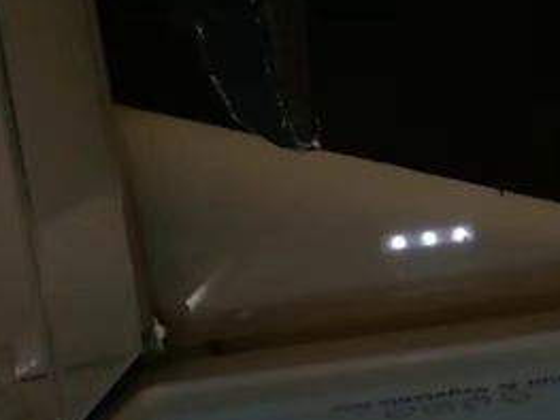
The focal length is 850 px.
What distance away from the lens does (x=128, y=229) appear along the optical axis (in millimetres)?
643

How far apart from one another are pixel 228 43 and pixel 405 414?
481 mm

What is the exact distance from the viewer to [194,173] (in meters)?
0.669

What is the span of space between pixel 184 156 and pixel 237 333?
14.5cm

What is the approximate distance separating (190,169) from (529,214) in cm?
26.4

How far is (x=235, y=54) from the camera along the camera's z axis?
0.275 feet

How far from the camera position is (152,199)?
2.222 ft

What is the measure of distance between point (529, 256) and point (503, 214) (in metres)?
0.039

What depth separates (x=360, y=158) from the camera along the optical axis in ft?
2.135

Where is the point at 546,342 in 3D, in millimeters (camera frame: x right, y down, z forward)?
(186, 93, 573)

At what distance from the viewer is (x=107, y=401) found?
59.7 centimetres

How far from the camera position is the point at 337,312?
0.669 m

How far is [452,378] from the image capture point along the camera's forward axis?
1.848 ft

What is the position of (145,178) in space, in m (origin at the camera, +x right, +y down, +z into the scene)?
(-0.102, -0.024, 0.676)

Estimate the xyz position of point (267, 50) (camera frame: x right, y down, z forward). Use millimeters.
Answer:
(-1, -15, 83)

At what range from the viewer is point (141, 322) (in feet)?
2.118
